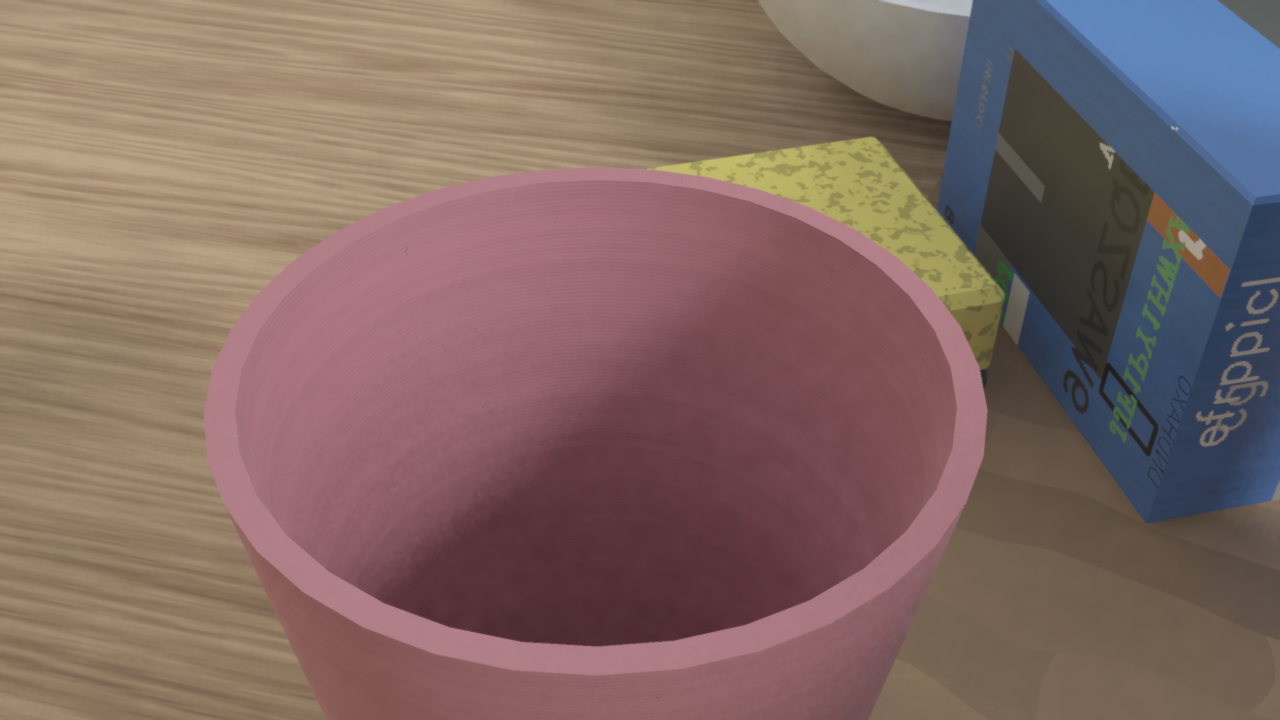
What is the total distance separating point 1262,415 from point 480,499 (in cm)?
12.9

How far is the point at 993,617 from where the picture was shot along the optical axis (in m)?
0.227

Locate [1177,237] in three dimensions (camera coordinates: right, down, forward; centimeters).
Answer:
(8.4, -1.9, 22.2)

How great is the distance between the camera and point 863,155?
28.8cm

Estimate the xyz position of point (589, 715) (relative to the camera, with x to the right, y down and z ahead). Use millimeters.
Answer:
(-4, 30, 121)

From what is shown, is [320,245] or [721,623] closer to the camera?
[320,245]

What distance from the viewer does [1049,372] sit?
10.59 inches

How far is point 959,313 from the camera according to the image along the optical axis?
0.252 metres

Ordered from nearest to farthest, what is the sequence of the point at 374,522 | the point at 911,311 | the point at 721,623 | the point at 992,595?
the point at 911,311, the point at 374,522, the point at 721,623, the point at 992,595

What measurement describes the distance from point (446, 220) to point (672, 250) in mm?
28

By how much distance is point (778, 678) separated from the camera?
0.124 meters

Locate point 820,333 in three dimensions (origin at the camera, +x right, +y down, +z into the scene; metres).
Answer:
(0.022, -0.003, 0.173)

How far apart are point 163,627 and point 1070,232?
167 mm

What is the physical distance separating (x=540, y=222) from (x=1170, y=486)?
0.124 metres

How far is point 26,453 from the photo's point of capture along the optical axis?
0.255 metres

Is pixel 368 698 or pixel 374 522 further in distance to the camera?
pixel 374 522

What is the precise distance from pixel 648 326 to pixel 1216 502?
117mm

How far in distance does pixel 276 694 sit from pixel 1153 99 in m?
0.164

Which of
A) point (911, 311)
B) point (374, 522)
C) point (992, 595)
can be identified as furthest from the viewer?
point (992, 595)

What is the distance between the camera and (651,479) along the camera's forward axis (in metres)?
0.197

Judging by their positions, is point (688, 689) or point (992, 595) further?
point (992, 595)

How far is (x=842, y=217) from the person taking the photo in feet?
0.887

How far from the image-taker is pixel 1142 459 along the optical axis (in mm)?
241
